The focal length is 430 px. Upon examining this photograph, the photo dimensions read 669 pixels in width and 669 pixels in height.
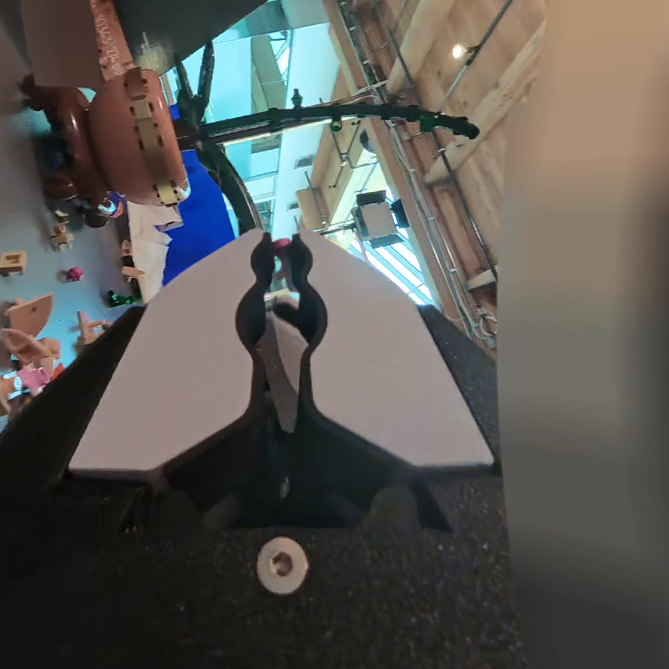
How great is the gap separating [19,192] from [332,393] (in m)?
0.184

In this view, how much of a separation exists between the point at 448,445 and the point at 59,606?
54 mm

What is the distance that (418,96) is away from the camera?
4.542 meters

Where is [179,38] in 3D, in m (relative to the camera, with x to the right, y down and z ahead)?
(-0.114, -0.220, 0.278)

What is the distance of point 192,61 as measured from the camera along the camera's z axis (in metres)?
3.012

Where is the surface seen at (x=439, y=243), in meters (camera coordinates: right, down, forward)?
(1.080, -1.031, 4.680)

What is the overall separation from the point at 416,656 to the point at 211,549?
0.024m

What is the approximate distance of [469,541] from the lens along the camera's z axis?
0.062m

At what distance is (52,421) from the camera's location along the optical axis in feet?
0.227

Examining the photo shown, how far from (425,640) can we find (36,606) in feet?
0.135

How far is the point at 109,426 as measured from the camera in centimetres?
7.0

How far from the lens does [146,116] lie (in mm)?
202

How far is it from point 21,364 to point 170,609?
5.31 inches

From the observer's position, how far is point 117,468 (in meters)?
0.065

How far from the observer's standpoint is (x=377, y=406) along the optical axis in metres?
0.077

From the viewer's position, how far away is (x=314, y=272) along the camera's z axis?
0.343ft

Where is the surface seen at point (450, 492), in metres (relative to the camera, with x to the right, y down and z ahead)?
(0.015, 0.021, 0.067)
